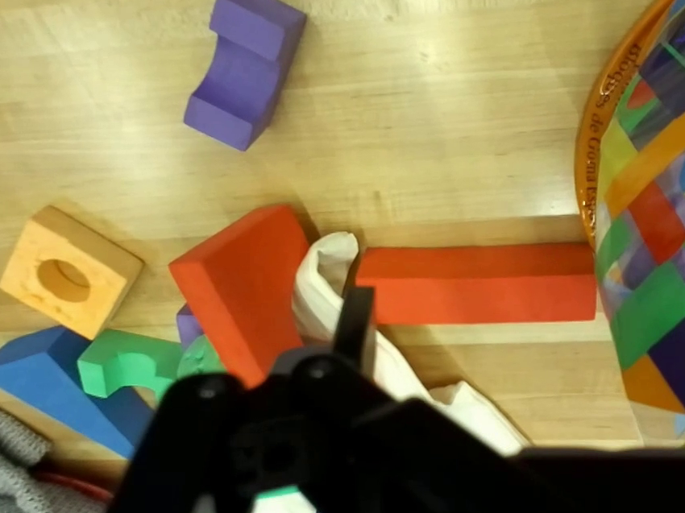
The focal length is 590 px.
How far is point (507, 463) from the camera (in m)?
0.09
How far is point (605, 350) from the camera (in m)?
0.43
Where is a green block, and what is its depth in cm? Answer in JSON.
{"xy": [661, 301], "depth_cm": 19.5}
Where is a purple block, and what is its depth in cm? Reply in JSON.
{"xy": [256, 23], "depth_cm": 29.3}
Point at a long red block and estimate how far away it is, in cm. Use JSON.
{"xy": [525, 283], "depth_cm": 36.5}
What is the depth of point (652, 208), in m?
0.22
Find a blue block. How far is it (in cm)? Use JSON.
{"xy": [31, 368], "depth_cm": 45.8}
